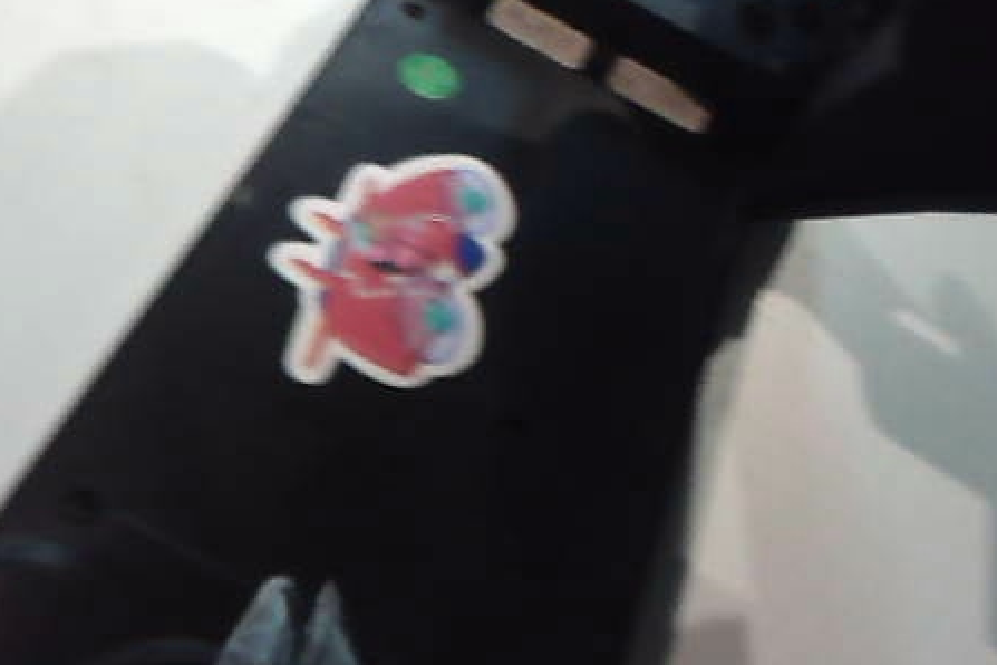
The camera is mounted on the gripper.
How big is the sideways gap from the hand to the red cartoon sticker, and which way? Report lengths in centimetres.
1.1 to the right
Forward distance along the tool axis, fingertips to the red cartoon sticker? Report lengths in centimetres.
7.3
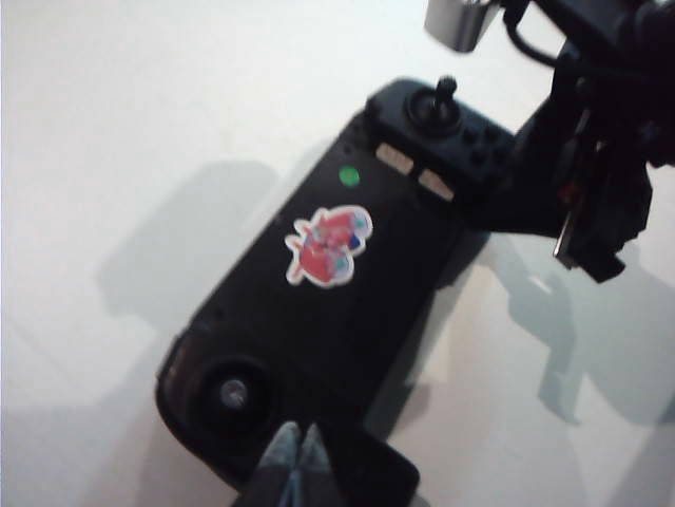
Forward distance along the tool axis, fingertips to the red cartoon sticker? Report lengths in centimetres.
12.5
